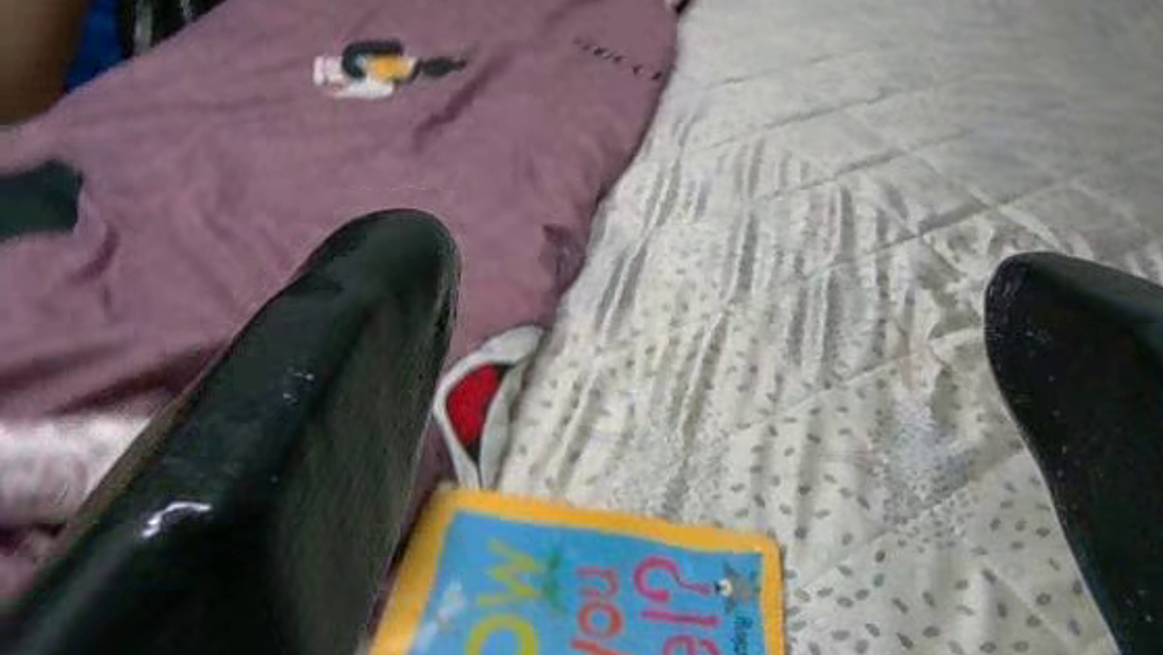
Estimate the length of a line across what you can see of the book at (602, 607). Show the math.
Real size ≈ 18.7 cm
Endpoints: (388, 607), (782, 607)
Size in pixels = 782 − 388 = 394 px
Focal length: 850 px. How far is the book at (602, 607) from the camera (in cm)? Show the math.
Distance from the camera = focal length × real size ÷ size in pixels = 850 × 18.7 ÷ 394 = 40.3 cm
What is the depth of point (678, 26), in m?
0.972
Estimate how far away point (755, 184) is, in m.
0.724
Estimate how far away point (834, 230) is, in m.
0.680
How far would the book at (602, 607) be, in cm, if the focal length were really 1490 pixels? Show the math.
Distance from the camera = focal length × real size ÷ size in pixels = 1490 × 18.7 ÷ 394 = 70.7 cm
